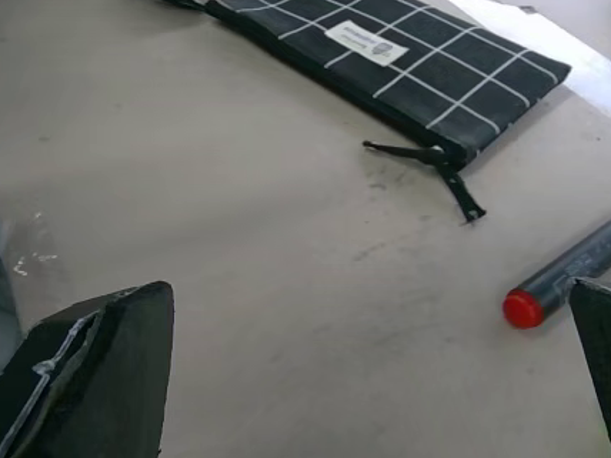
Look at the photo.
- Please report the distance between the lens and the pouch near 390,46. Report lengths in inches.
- about 13.7 inches
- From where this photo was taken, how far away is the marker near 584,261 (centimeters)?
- about 23.6 centimeters
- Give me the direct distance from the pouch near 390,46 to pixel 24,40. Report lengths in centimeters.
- about 22.9 centimeters
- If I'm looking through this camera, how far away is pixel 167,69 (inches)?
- about 13.3 inches
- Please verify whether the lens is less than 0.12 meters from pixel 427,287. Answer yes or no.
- no
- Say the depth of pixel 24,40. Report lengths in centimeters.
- about 35.2 centimeters
